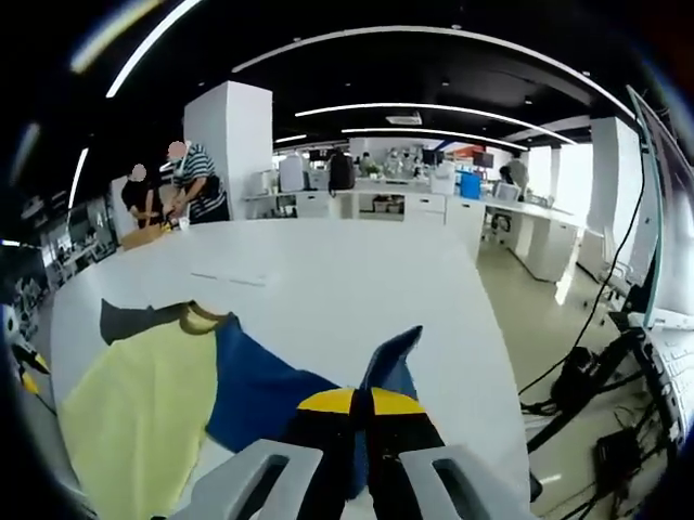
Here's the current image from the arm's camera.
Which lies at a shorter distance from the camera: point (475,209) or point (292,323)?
Point (292,323).
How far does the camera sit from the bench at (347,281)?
Approx. 479 mm.
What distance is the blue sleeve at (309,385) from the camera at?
Approx. 240 mm.
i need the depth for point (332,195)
Approx. 2225 mm.
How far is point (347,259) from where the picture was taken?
Approx. 582 mm.
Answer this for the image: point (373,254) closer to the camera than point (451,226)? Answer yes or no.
Yes.
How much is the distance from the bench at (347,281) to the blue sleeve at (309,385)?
Approx. 270 mm.
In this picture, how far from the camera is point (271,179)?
Approx. 2455 mm.
